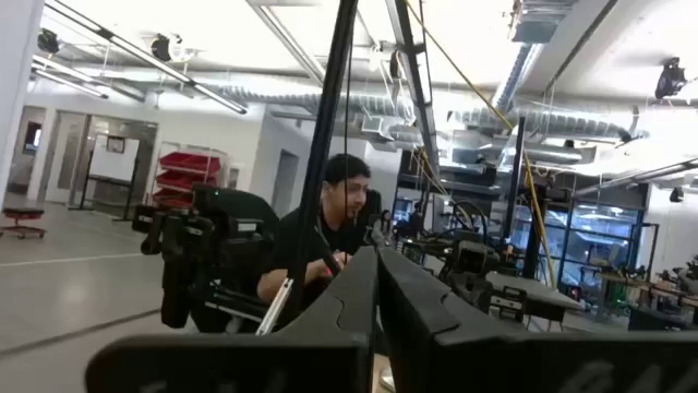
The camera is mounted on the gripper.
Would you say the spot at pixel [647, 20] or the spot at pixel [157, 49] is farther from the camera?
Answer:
The spot at pixel [157, 49]
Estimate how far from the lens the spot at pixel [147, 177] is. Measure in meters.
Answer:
5.70 m
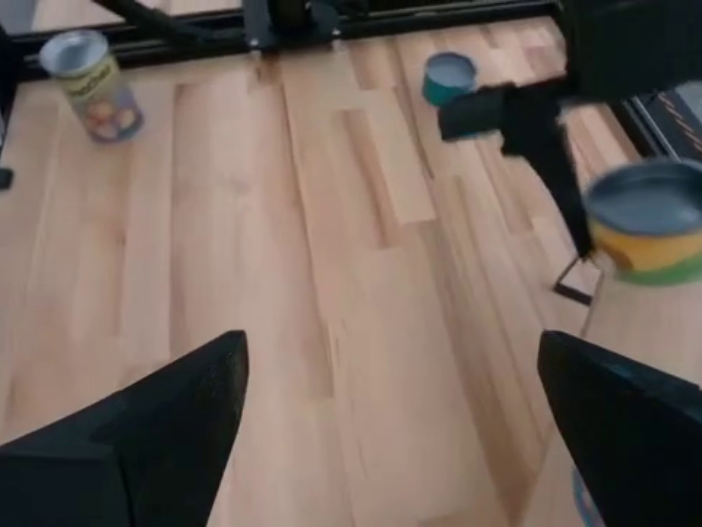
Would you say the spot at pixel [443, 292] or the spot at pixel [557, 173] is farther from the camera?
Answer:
The spot at pixel [443, 292]
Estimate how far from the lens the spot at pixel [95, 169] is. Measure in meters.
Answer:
0.54 m
